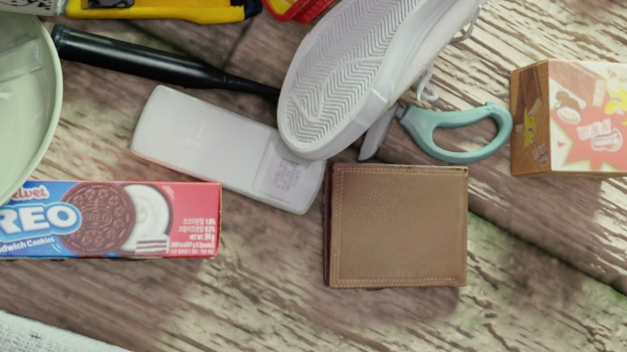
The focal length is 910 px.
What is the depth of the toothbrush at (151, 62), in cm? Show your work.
Edges: (52, 38), (277, 97)
True size across the line of sight ~ 18.3 cm
Size in pixels = sqrt((277 - 52)**2 + (97 - 38)**2) = 233 px
Distance from the camera = focal length * true size / size in pixels = 910 * 18.3 / 233 = 71.5 cm
